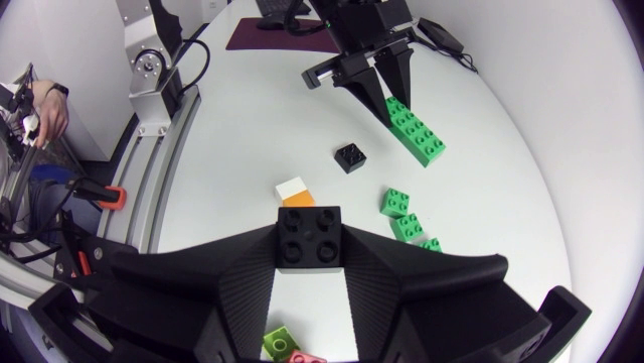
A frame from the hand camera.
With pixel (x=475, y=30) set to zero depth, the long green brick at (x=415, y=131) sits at -39.8 centimetres.
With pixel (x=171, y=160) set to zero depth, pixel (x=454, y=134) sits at 14.4 centimetres.
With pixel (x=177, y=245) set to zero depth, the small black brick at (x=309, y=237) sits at -12.3 centimetres.
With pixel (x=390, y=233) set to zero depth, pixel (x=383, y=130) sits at 10.5 centimetres.
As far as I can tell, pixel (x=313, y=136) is 35.0 centimetres from the camera.
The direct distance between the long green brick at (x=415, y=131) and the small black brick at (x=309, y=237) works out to 19.4 centimetres.
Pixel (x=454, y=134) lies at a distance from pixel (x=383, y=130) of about 17.8 centimetres.
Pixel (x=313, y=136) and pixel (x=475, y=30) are 89.8 centimetres apart.
